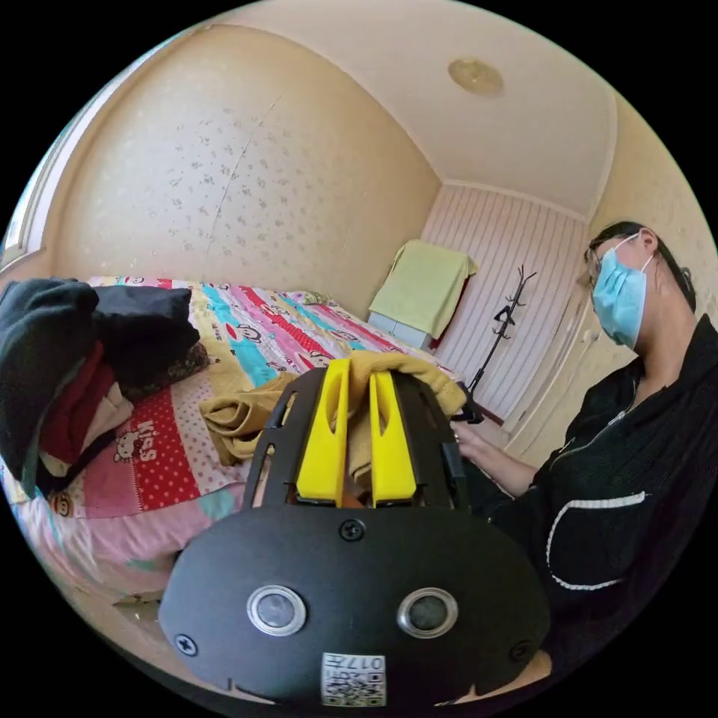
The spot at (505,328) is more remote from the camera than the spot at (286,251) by 1.4ft.
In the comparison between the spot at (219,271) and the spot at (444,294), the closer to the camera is the spot at (219,271).
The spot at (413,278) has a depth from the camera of 9.4ft.
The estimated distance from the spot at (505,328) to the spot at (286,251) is 9.0ft.
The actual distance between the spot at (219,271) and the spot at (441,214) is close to 11.1ft.
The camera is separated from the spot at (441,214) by 9.3ft.
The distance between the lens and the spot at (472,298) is 9.3ft.
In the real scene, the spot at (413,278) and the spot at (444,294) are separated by 1.7ft, point to point.
